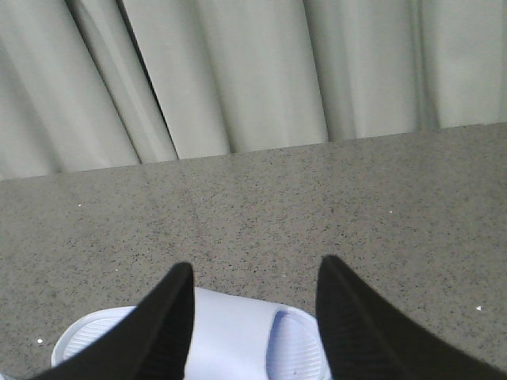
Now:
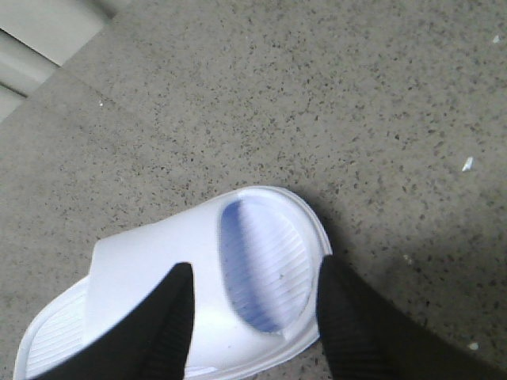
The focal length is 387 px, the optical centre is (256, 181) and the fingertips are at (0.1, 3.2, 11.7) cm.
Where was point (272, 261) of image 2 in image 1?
[292, 362]
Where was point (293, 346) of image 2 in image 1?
out of view
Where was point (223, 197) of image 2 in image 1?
[277, 304]
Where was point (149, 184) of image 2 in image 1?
[215, 270]
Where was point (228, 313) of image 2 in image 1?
[262, 371]
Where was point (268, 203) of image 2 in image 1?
[306, 324]
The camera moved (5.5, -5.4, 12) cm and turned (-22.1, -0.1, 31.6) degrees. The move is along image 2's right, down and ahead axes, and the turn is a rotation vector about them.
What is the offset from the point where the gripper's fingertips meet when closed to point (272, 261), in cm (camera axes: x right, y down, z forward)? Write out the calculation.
Match in image 1: (292, 362)
Lens distortion: small
Corrected for the turn = (292, 362) rotated by (22.1, 0.1, -31.6) degrees = (334, 167)
Parallax in y = 167 - 261 = -94 px
Pixels from centre = 167 - 181 = -14 px
Depth = (focal length · move down - pixels from centre · move ahead) / parallax = (387 · (-5.4) - (-14) · 12) / (-94) = (-2089.8 - (-168)) / (-94) = -1921.8 / (-94) = 20.4 cm
Right of the camera = (x - centre x) · depth / focal length = (272 - 256) · 20.4 / 387 = 0.8 cm
Down from the camera = (y - centre y) · depth / focal length = (261 - 181) · 20.4 / 387 = 4.2 cm
Offset = (right, down, depth) - fingertips = (0.8, 4.2, 20.4) - (0.1, 3.2, 11.7) = (0.7, 1.0, 8.7) cm
Between the fingers? no
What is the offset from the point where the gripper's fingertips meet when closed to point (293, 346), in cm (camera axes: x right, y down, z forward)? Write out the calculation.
Match in image 1: out of view, so can't triangulate
Estimated depth ≈ 17.7 cm
Right of the camera = (x - centre x) · depth / focal length = (293 - 256) · 17.7 / 387 = 1.7 cm
Down from the camera = (y - centre y) · depth / focal length = (346 - 181) · 17.7 / 387 = 7.5 cm
Offset = (right, down, depth) - fingertips = (1.7, 7.5, 17.7) - (0.1, 3.2, 11.7) = (1.6, 4.3, 6.0) cm
Between the fingers? no
